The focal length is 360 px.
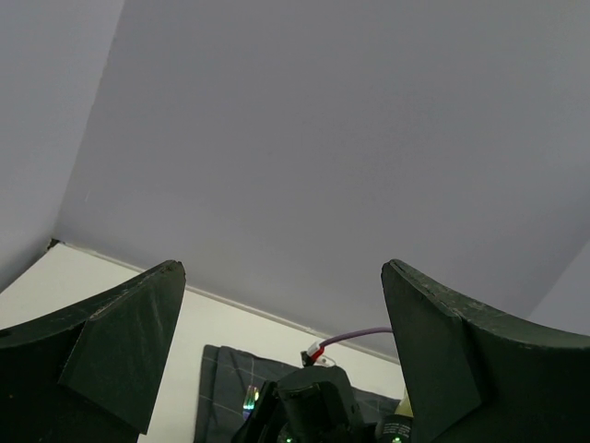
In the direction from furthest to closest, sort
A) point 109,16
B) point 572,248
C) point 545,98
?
1. point 572,248
2. point 545,98
3. point 109,16

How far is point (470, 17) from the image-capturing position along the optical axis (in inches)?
26.64

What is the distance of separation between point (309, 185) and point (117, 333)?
691mm

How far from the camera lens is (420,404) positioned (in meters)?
0.109

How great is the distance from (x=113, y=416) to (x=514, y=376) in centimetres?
9.5

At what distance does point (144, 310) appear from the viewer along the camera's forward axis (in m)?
0.112

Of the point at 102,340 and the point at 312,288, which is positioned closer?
the point at 102,340

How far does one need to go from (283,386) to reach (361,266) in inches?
21.08

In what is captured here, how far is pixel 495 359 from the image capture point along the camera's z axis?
67mm

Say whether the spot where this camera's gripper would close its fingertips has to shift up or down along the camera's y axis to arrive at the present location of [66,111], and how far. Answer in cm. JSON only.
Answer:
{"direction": "up", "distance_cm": 20.1}

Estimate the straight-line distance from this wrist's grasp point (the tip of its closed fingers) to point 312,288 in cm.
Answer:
73.9

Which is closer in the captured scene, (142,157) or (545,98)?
(142,157)

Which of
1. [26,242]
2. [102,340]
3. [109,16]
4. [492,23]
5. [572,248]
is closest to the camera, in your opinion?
[102,340]

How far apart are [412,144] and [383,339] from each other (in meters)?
0.515

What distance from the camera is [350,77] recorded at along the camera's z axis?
695 millimetres

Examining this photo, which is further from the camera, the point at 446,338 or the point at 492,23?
the point at 492,23

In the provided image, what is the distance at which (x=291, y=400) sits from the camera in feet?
1.146

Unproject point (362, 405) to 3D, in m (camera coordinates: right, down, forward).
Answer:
(0.132, 0.363, 0.727)

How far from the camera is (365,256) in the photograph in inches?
33.79

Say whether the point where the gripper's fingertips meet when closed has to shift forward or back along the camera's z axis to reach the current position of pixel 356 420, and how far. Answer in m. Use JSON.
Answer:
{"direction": "forward", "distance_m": 0.216}

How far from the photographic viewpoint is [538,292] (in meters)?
0.966

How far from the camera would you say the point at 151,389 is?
0.385 feet

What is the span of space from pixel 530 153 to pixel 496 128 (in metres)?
0.111

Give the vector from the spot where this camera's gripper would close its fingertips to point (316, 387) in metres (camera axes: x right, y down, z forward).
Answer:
(0.024, 0.140, 0.200)

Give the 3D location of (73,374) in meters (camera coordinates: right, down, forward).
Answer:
(-0.049, 0.032, 0.077)

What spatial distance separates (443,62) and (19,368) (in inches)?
31.59

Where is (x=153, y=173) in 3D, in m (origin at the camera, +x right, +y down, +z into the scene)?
(-0.291, -0.106, 0.725)
